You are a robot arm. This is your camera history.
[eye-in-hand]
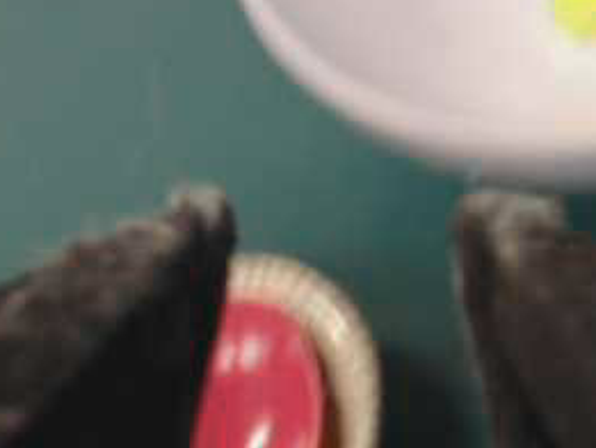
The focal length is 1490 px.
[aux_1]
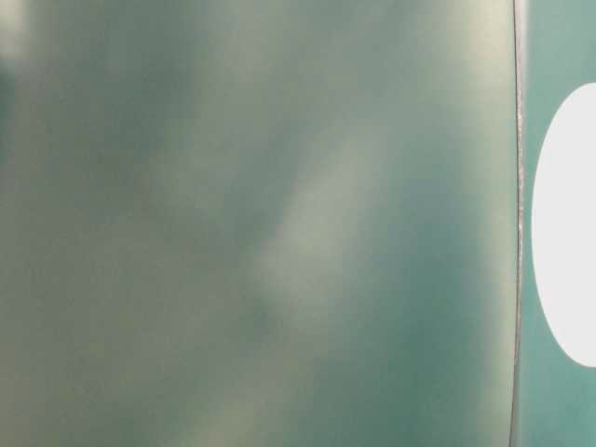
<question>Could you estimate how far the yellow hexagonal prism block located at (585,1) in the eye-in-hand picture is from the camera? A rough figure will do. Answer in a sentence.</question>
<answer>The camera's distance to the yellow hexagonal prism block located at (585,1) in the eye-in-hand picture comes out to 35 centimeters.</answer>
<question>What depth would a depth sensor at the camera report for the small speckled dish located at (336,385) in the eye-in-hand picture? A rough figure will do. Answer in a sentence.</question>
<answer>The small speckled dish located at (336,385) in the eye-in-hand picture lies at roughly 30 centimeters from the camera.</answer>
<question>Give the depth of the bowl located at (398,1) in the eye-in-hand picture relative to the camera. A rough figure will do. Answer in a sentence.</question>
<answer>The distance from the camera to the bowl located at (398,1) in the eye-in-hand picture is 36 centimeters.</answer>
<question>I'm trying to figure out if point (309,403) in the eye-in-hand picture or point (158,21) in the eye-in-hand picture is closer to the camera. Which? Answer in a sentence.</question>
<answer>Of point (309,403) in the eye-in-hand picture and point (158,21) in the eye-in-hand picture, the lower depth value goes to point (309,403) in the eye-in-hand picture.</answer>
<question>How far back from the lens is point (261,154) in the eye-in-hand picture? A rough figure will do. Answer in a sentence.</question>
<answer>The camera sees point (261,154) in the eye-in-hand picture at a depth of 37 centimeters.</answer>
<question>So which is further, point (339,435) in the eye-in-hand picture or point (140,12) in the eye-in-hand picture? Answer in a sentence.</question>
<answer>Of the pair point (339,435) in the eye-in-hand picture and point (140,12) in the eye-in-hand picture, the one farther out is point (140,12) in the eye-in-hand picture.</answer>
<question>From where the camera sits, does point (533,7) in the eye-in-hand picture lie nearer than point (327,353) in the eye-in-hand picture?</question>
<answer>No</answer>
